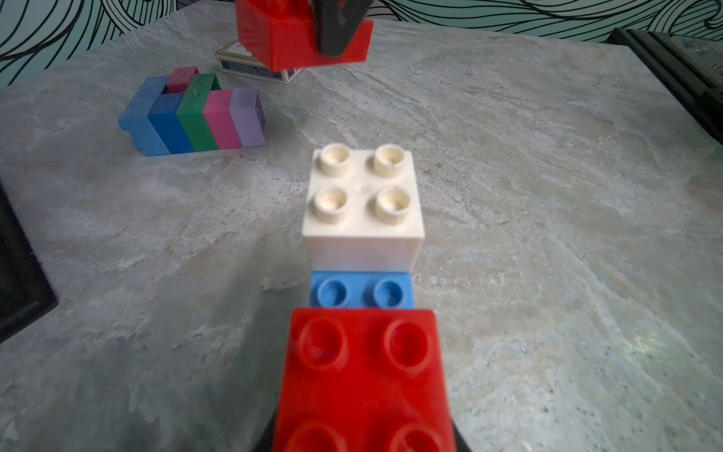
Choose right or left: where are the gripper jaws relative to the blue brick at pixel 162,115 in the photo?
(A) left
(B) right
(B) right
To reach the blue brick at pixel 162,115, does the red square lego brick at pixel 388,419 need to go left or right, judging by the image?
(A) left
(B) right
(A) left
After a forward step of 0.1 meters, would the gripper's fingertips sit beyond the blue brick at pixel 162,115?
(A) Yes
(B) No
(B) No
